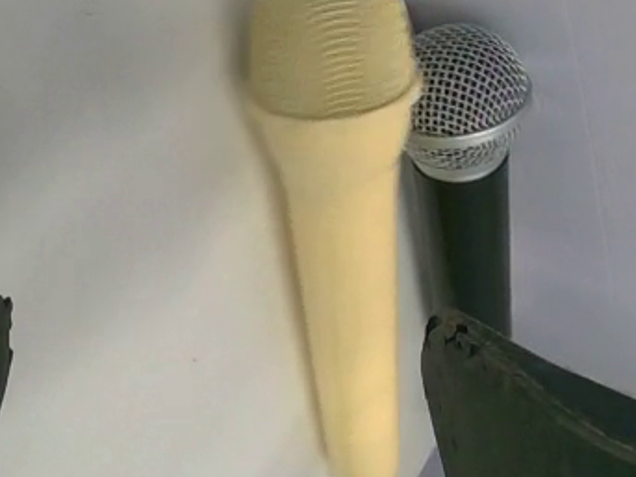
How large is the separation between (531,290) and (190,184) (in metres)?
0.260

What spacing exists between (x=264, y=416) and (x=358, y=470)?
0.061 metres

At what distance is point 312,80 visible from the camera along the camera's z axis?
0.197m

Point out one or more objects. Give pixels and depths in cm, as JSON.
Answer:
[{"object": "wall", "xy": [631, 6], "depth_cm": 23.1}, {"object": "cream mic", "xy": [343, 284], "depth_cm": 24.5}, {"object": "black mic", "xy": [468, 154], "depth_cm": 26.3}]

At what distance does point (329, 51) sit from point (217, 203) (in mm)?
59

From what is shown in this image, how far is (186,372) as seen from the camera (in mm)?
237

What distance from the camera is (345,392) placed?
282 mm

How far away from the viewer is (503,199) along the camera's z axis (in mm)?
296

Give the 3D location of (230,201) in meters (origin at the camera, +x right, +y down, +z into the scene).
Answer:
(-0.028, -0.012, 0.229)

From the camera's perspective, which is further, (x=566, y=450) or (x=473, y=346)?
(x=473, y=346)

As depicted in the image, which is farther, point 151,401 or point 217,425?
point 217,425

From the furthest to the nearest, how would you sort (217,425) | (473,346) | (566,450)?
1. (217,425)
2. (473,346)
3. (566,450)

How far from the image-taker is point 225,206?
227 millimetres

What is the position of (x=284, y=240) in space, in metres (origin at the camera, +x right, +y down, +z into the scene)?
(-0.012, 0.001, 0.257)

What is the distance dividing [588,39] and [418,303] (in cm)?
14.8

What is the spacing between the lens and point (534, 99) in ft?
0.950

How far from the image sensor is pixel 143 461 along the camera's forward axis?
0.765ft

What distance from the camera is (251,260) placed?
246 millimetres
